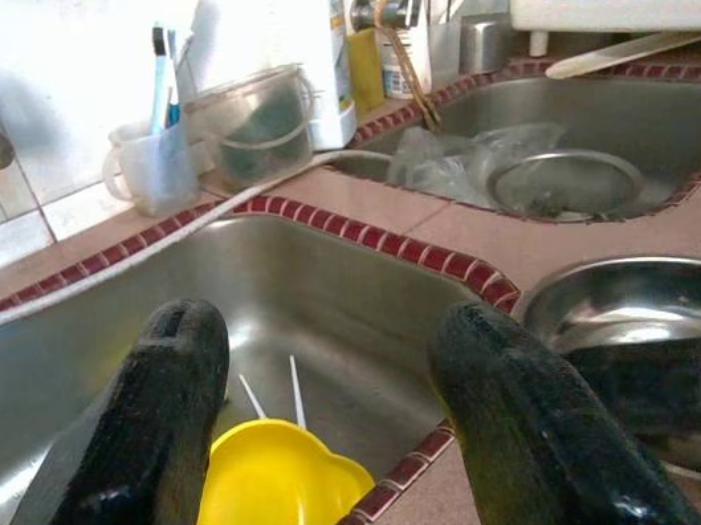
the cup at pixel (151,161) width across:
86 mm
the cup at pixel (151,161)/the yellow bowl closer to camera:
the yellow bowl
